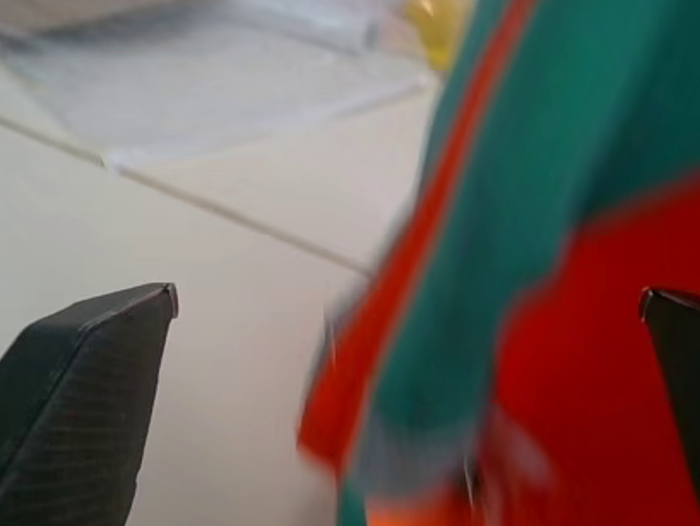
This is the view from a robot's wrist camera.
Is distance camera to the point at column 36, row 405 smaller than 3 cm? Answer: no
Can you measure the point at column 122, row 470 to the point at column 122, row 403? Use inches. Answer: 0.3 in
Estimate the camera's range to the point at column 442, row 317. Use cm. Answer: 8.1 cm
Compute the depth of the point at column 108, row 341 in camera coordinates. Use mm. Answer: 78 mm
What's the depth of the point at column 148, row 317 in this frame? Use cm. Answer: 9.2 cm
